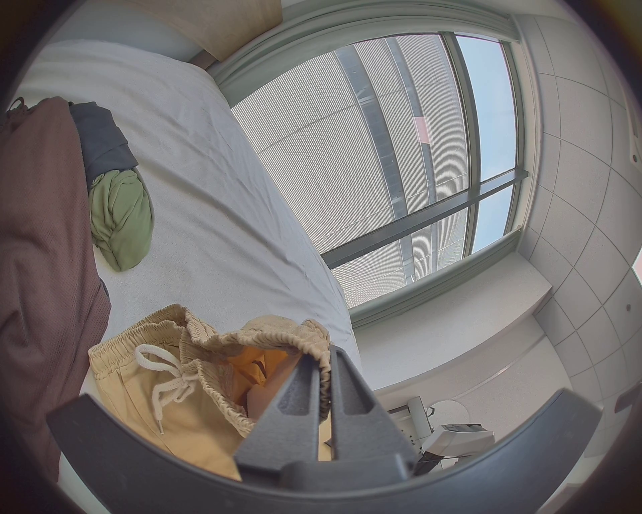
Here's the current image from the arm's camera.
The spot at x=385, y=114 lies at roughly 91.6 cm from the camera.
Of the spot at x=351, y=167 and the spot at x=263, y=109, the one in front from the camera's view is the spot at x=263, y=109.
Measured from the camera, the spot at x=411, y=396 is 167.6 cm away.
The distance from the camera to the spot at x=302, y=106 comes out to 84.3 cm.
